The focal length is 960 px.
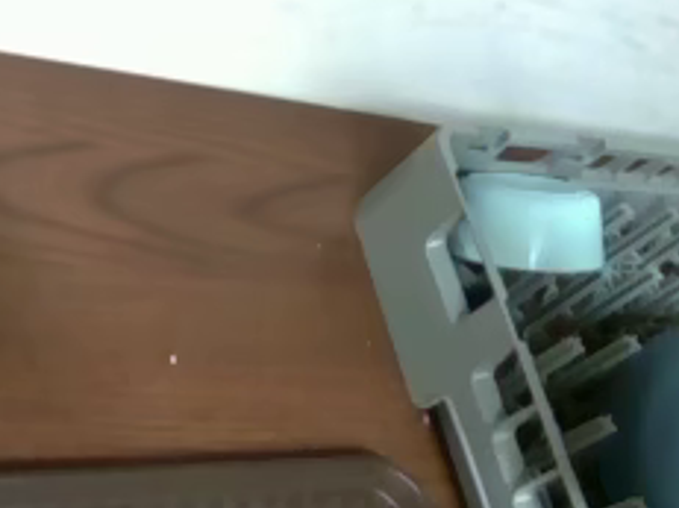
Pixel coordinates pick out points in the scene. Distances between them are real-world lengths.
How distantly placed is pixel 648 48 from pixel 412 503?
41.4cm

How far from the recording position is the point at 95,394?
1.744 feet

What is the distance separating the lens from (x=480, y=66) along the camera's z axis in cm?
76.1

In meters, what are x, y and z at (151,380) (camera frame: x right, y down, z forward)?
(-0.112, 0.075, 0.555)

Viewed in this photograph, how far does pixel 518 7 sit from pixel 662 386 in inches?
11.12

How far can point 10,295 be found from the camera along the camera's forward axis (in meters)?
0.536

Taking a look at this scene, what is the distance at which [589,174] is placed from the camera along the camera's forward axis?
73.0 centimetres

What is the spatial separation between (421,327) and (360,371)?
50mm

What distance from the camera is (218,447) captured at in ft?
1.819

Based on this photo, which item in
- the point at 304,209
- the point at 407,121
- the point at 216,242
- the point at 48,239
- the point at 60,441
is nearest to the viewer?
the point at 60,441

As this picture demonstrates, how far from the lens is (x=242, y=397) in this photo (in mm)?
582

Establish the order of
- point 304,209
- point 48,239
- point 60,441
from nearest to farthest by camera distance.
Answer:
point 60,441 < point 48,239 < point 304,209

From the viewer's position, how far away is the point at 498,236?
0.637 meters

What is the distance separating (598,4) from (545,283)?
0.208 metres

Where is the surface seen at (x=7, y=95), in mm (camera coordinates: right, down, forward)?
(-216, -103, 609)

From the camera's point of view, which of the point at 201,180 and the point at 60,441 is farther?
the point at 201,180

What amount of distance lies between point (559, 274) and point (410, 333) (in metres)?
0.120

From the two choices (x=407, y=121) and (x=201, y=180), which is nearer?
(x=201, y=180)

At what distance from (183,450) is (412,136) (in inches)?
14.11

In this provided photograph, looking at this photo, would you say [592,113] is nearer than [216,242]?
No

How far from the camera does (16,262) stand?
54.8 cm

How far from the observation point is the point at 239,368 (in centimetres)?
59.1

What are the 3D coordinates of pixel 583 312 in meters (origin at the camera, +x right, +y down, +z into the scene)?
(0.184, 0.047, 0.757)
